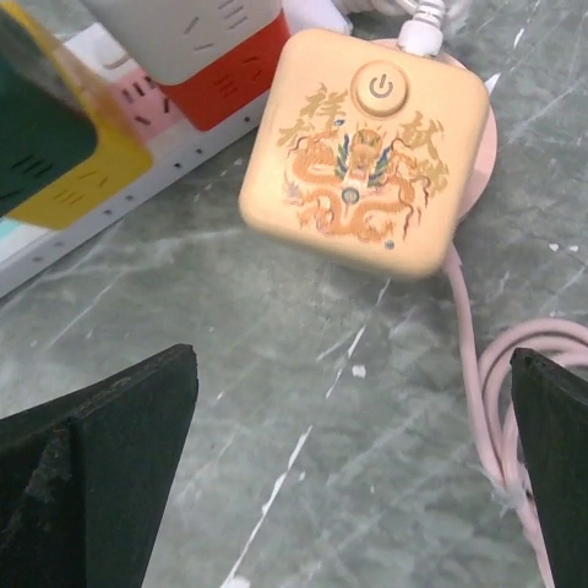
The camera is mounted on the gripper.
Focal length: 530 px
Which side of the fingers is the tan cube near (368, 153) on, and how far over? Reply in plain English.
The left/right gap between the gripper fingers and the tan cube near (368, 153) measures 0.005 m to the right.
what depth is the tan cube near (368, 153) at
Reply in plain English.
The range from the camera to the tan cube near (368, 153) is 0.135 m.
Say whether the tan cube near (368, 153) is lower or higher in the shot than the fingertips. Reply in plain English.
In the shot, the tan cube near (368, 153) appears higher than the fingertips.
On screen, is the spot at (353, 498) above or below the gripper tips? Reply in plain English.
The spot at (353, 498) appears below the gripper tips in the frame.
